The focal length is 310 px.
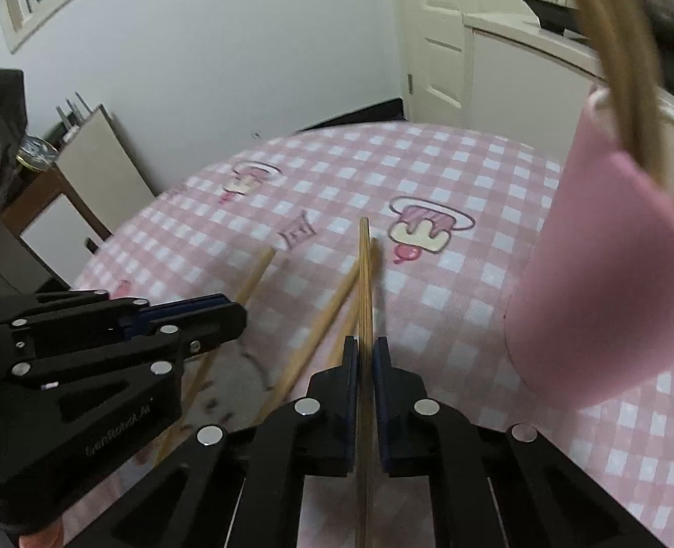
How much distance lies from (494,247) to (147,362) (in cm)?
17.3

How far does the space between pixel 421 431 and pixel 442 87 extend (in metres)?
1.435

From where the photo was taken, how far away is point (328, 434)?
75 millimetres

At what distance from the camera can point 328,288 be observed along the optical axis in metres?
0.168

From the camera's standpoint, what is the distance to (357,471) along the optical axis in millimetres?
109

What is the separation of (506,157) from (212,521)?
26.0 centimetres

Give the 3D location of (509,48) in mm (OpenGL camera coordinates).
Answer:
(213, 289, -278)

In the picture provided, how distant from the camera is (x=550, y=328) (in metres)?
0.088

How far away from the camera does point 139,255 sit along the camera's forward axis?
22.4cm

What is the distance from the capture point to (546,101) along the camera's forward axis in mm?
276

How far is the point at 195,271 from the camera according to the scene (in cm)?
19.8

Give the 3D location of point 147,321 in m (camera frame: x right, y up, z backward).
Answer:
(-0.079, -0.019, -0.112)

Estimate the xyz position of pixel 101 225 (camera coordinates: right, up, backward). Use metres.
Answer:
(-0.732, 0.143, -0.765)

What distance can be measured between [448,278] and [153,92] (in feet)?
4.737

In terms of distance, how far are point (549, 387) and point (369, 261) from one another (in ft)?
0.349

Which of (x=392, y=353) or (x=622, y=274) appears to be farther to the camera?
(x=392, y=353)

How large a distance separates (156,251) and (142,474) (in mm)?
164

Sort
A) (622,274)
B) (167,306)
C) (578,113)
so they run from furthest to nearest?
(578,113)
(167,306)
(622,274)

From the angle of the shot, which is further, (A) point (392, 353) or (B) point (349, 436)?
(A) point (392, 353)

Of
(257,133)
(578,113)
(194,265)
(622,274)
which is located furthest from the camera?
(257,133)

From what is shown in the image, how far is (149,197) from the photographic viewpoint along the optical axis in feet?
4.050

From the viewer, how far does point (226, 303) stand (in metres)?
0.148

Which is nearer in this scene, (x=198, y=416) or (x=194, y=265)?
(x=198, y=416)
